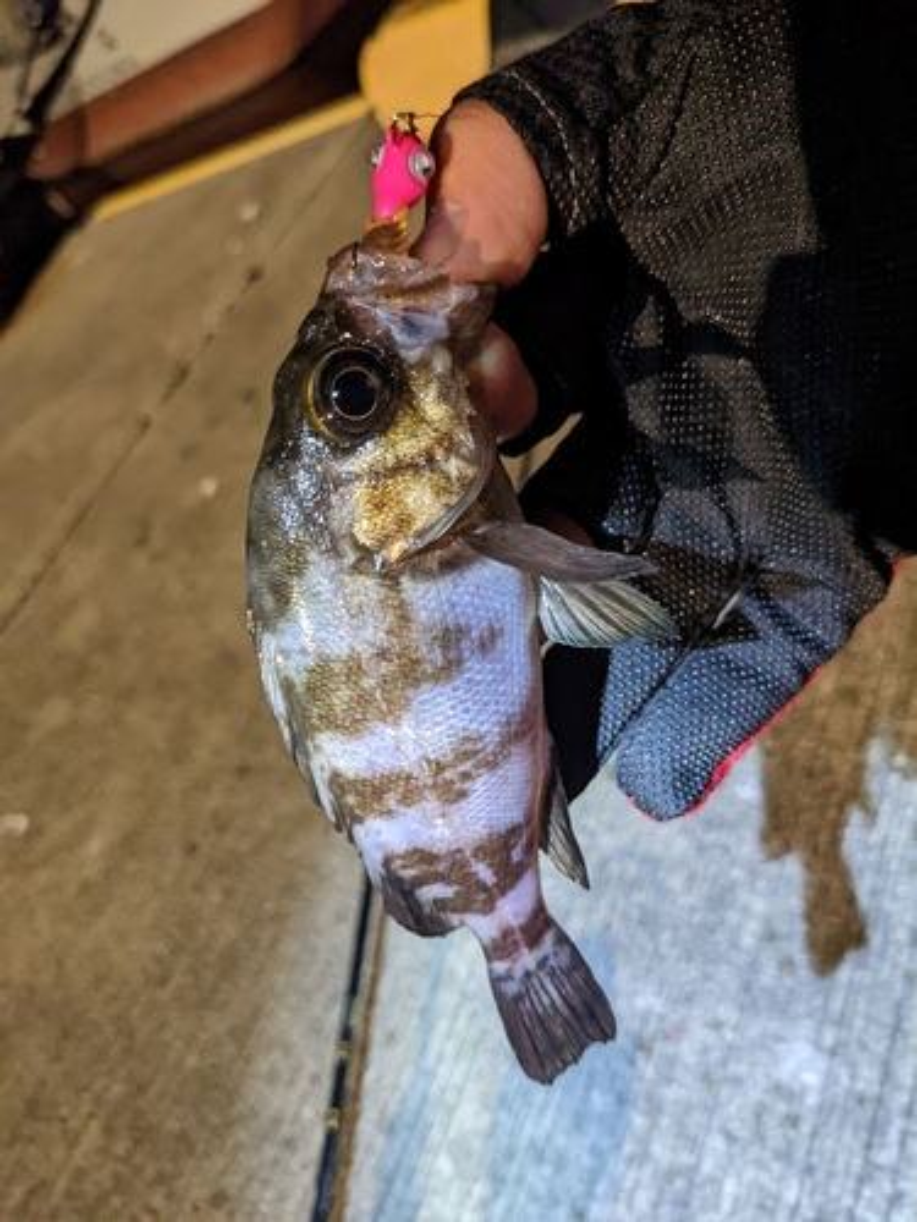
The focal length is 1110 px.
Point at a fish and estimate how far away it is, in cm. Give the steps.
Position in the image: (424, 634)
Edges: (343, 252), (541, 1081)
Size in the image = √((541 − 343)² + (1081 − 252)²) = 852 px
Real size ≈ 15.3 cm
Depth = focal length × real size ÷ size in the image = 1110 × 15.3 ÷ 852 = 19.9 cm
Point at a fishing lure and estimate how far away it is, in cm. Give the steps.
Position in the image: (397, 182)
Edges: (387, 250), (409, 111)
Size in the image = √((409 − 387)² + (250 − 111)²) = 141 px
Real size ≈ 2.6 cm
Depth = focal length × real size ÷ size in the image = 1110 × 2.6 ÷ 141 = 20.5 cm
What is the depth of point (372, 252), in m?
0.192
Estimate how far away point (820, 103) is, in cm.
20.4
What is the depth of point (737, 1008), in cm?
24.7
